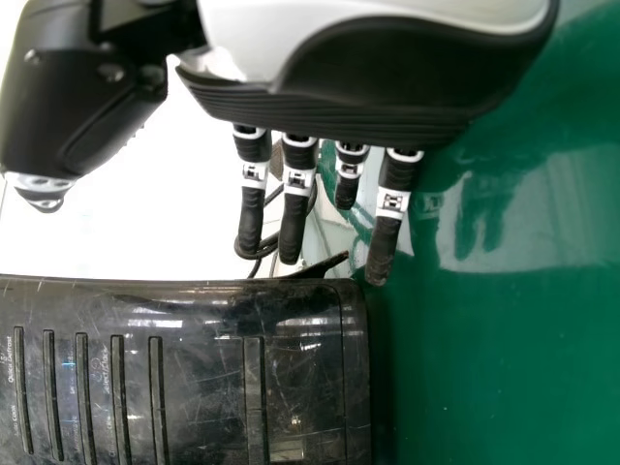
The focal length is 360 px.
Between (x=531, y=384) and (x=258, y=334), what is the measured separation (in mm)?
95

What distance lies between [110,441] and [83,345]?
39 mm

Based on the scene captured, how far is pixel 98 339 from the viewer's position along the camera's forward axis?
0.375ft

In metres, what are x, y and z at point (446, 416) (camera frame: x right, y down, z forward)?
(0.037, 0.063, 0.093)

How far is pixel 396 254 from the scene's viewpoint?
0.429 ft

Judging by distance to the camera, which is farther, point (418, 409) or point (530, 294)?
point (418, 409)

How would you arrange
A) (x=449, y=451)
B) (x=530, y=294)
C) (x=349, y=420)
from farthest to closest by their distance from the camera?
(x=349, y=420)
(x=449, y=451)
(x=530, y=294)

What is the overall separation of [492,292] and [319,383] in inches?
2.98

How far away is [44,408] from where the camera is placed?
0.096m

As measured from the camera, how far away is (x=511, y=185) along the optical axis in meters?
0.072

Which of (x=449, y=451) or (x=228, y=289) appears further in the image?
(x=228, y=289)

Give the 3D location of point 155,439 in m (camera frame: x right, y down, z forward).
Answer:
(-0.062, 0.085, 0.103)

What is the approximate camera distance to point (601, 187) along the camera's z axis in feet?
0.158

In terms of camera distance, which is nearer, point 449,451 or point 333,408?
point 449,451

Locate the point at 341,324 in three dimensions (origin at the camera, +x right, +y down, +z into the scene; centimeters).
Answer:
(0.7, 4.4, 13.3)

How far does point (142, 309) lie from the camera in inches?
4.86

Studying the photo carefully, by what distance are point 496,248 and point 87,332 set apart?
14.4 cm

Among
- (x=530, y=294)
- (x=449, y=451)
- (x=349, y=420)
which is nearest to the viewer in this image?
(x=530, y=294)

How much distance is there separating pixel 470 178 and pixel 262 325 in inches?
3.55

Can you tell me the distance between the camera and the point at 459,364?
0.293 feet

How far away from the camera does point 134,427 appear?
0.104 meters

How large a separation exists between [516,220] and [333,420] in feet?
0.319

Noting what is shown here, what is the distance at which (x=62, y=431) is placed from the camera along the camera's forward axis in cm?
9.5
